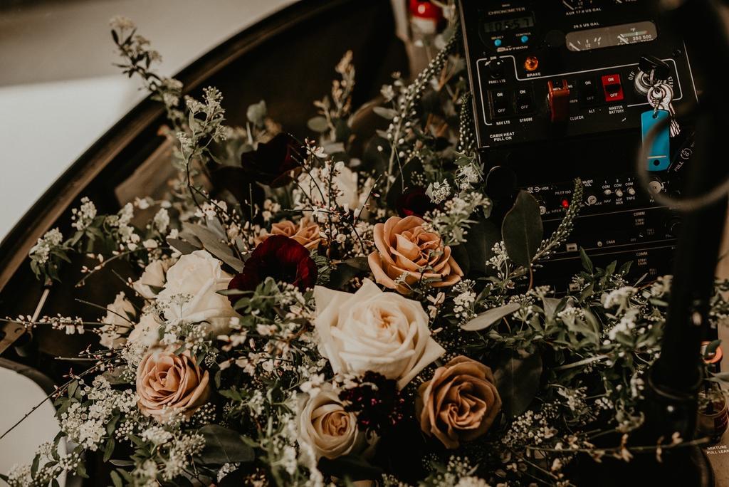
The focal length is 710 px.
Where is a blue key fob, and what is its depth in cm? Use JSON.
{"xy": [658, 141], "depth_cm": 59.4}
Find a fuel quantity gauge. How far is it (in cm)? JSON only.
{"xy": [611, 35], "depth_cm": 61.8}
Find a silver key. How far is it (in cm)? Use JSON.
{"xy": [665, 103], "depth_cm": 59.7}
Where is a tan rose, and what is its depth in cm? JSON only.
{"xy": [411, 255], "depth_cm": 53.5}
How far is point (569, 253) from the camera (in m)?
0.626
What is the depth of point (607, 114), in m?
0.605
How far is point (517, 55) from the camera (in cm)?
61.8
